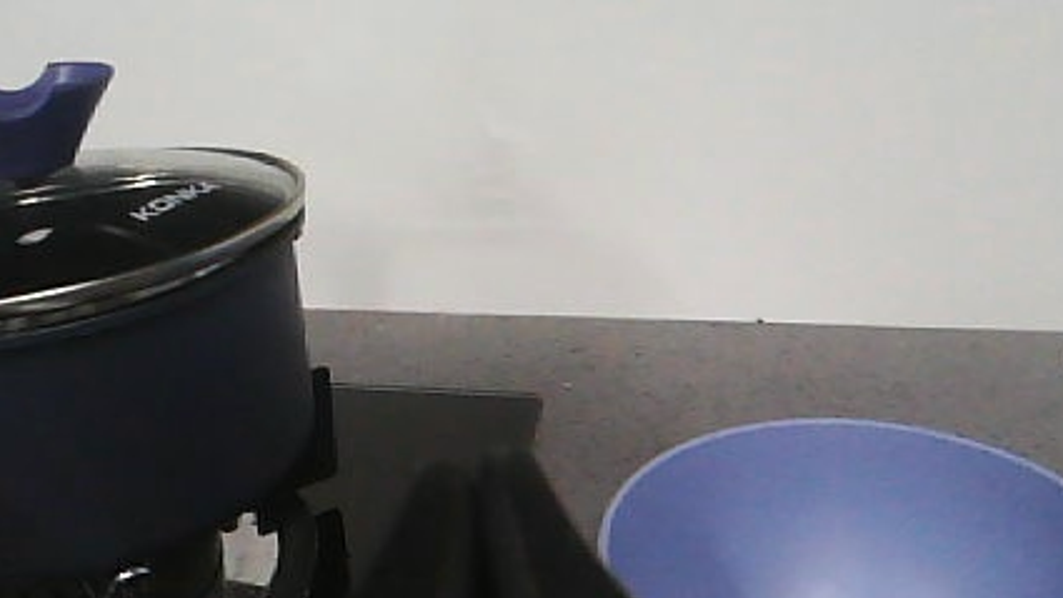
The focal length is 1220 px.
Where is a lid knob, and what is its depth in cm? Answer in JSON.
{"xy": [16, 136], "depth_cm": 38.1}
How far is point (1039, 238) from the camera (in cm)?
63.7
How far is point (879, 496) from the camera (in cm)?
41.2
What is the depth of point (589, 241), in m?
0.67
